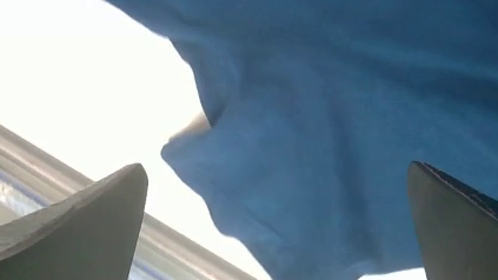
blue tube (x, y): not in view
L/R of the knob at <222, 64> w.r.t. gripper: knob not found
